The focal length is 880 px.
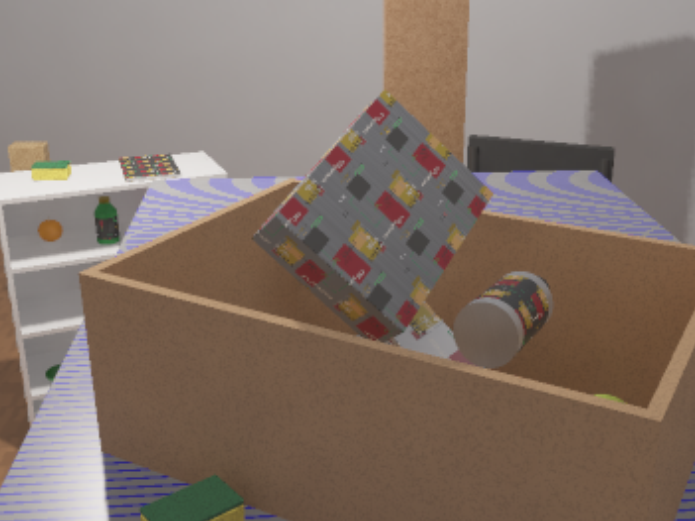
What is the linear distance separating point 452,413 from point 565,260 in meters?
0.387

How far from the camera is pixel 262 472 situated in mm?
899

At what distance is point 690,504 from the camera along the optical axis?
91.4 cm

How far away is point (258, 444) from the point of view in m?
0.889

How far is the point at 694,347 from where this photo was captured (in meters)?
0.769

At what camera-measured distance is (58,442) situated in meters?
1.041

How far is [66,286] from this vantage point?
268.5 centimetres

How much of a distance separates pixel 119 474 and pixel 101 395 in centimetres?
8.8

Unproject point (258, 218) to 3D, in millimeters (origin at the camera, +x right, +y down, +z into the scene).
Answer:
(-119, -56, 1186)

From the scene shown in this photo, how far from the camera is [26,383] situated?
2475 millimetres

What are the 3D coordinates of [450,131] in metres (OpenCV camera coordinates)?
(0.313, -0.391, 2.664)

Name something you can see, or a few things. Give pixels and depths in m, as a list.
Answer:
- sponge (193,516): 0.869 m
- box (377,220): 0.904 m
- bottle (503,319): 0.834 m

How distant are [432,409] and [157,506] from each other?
309 mm

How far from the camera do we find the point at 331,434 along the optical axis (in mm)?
834
